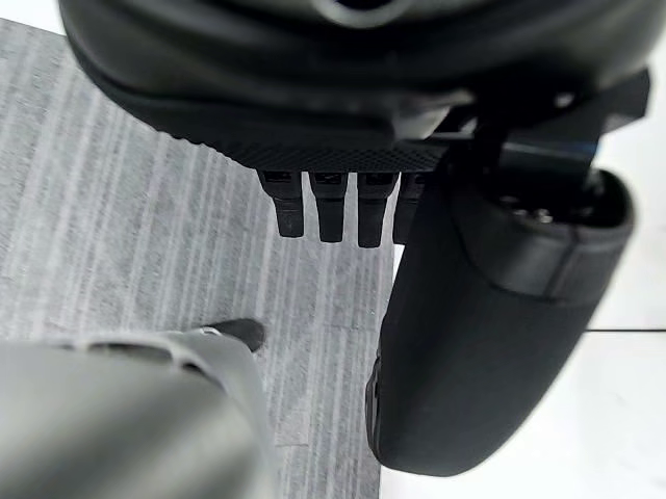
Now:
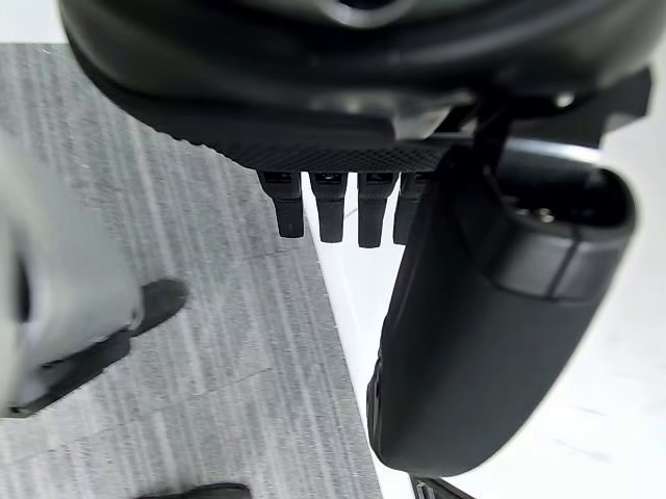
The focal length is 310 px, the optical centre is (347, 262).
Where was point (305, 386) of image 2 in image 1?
[332, 478]
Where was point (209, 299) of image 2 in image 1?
[279, 353]
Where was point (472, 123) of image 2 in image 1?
on the gripper
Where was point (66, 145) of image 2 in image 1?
[221, 179]
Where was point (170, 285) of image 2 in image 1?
[253, 328]
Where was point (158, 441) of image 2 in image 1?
hidden
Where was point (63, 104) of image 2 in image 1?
hidden
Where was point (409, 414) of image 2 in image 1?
on the gripper
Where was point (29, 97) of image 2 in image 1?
hidden
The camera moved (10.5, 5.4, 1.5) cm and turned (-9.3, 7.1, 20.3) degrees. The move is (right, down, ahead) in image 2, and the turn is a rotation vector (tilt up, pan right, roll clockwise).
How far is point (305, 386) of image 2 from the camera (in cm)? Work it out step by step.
Match in image 1: (332, 478)
Lens distortion: small
Without the rotation = (332, 478) rotated by (9.3, -7.1, -20.3) degrees = (358, 410)
Shift in x = 358 - 305 = 53 px
Pixels from centre = 358 - 347 = 11 px
Depth = (focal length * move right - pixels from centre * move ahead) / shift = (310 * 10.5 - 11 * 1.5) / 53 = (3255 - 16.5) / 53 = 3238.5 / 53 = 61.1 cm
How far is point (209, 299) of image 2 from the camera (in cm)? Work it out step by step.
Match in image 1: (279, 353)
Lens distortion: small
Without the rotation = (279, 353) rotated by (9.3, -7.1, -20.3) degrees = (269, 327)
Shift in x = 269 - 209 = 60 px
Pixels from centre = 269 - 347 = -78 px
Depth = (focal length * move right - pixels from centre * move ahead) / shift = (310 * 10.5 - (-78) * 1.5) / 60 = (3255 - (-117)) / 60 = 3372 / 60 = 56.2 cm
